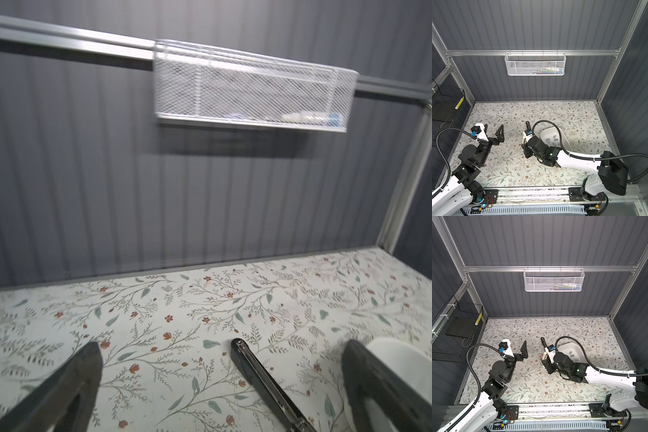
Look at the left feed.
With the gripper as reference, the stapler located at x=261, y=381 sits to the right.
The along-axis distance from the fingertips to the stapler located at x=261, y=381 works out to 15.8cm.
